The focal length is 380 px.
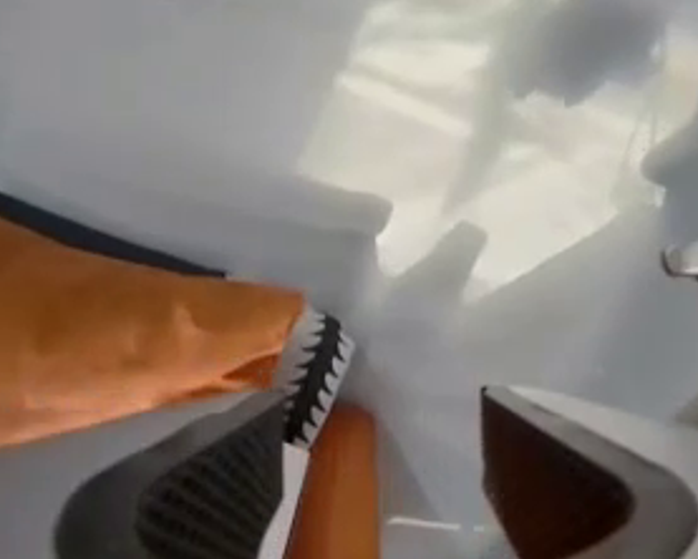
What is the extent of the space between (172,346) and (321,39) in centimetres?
29.5

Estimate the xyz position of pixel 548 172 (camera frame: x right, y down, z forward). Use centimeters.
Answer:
(20.7, -10.7, 35.1)

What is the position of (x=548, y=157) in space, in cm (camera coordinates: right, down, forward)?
(20.6, -12.2, 34.5)

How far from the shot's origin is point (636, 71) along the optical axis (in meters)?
0.30

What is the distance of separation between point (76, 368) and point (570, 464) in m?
0.27

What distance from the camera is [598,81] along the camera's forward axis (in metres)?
0.31

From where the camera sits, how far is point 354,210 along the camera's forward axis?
384 mm

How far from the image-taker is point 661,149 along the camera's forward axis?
1.076 feet

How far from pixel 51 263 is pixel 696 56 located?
0.67 metres

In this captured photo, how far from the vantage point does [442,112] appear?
33.6 cm

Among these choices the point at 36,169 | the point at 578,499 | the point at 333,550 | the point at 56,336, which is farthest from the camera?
the point at 36,169

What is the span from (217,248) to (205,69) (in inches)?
7.47

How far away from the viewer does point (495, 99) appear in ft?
1.07

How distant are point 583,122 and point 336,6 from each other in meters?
0.28

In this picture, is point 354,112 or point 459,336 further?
point 459,336

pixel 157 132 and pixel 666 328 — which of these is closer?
pixel 157 132

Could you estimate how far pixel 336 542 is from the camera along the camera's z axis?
31.1cm

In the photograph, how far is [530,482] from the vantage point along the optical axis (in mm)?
92

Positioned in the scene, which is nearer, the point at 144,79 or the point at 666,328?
the point at 144,79

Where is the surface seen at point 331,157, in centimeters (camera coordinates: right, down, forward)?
(-1.9, -12.0, 36.2)

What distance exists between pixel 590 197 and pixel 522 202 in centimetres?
8.1

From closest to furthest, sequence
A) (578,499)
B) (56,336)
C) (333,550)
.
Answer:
(578,499), (56,336), (333,550)

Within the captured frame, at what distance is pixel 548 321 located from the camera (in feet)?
1.40
